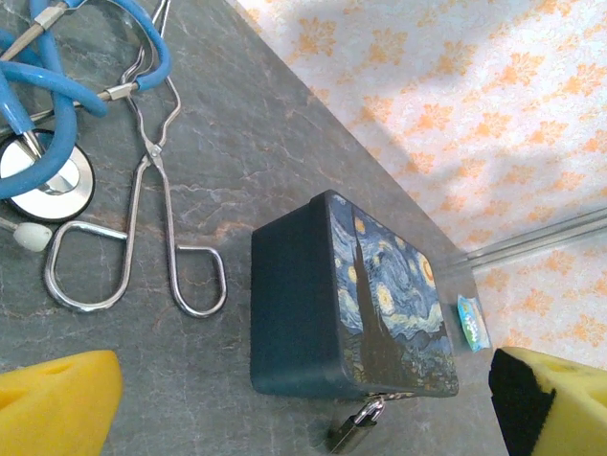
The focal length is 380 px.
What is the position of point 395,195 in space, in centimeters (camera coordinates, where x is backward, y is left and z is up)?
(-60.2, -14.7, 5.1)

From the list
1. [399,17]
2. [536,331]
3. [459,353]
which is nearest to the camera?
[399,17]

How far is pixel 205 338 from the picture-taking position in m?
0.228

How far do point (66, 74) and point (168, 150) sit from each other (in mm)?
73

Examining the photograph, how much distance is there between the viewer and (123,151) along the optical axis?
230 mm

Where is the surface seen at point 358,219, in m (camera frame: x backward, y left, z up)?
(-0.279, -0.041, 0.006)

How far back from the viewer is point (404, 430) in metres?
0.366

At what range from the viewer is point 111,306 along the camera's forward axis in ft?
0.619

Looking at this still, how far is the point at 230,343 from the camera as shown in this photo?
241 mm

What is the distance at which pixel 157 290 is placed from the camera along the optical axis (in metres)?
0.214

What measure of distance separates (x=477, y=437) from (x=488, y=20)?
535 mm

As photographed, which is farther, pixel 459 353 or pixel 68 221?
pixel 459 353

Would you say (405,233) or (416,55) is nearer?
(416,55)

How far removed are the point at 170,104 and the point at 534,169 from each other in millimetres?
637

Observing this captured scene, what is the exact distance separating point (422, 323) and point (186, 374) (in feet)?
0.612

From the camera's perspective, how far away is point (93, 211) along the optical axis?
20.1 centimetres

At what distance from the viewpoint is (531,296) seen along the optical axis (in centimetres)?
78.2

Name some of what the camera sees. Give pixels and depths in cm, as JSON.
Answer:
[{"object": "painted blue box", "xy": [312, 305], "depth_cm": 22.8}, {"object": "small padlock", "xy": [358, 426], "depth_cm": 26.6}, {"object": "blue stethoscope", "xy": [63, 122], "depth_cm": 17.5}]
